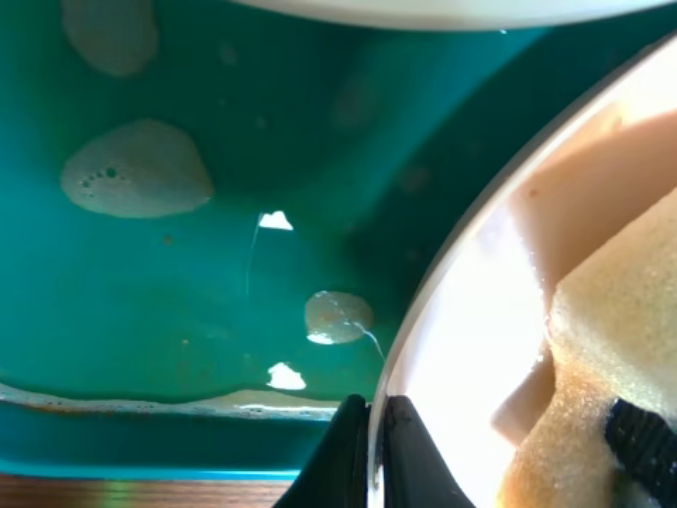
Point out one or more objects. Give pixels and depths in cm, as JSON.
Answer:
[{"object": "tray", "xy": [50, 295], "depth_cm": 10.2}]

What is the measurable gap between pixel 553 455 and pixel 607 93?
73mm

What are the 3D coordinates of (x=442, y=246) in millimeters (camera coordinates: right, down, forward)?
(21, -2, 92)

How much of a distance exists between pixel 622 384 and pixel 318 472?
0.191 feet

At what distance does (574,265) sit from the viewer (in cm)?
8.7

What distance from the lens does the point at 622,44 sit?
0.069 meters

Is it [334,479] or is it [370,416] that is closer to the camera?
[334,479]

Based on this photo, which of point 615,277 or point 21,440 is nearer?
point 615,277

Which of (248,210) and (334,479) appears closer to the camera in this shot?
(334,479)

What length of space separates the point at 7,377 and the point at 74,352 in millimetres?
19

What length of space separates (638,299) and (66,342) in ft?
0.395

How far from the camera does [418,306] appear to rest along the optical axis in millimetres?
92

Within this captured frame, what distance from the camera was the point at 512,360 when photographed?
0.324ft

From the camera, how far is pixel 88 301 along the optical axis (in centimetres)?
10.4

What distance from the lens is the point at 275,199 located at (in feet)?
0.292

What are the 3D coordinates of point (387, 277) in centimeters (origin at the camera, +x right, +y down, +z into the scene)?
(1.1, 0.5, 10.0)

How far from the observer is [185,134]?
81 millimetres

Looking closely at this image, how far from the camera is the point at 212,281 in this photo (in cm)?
10.1
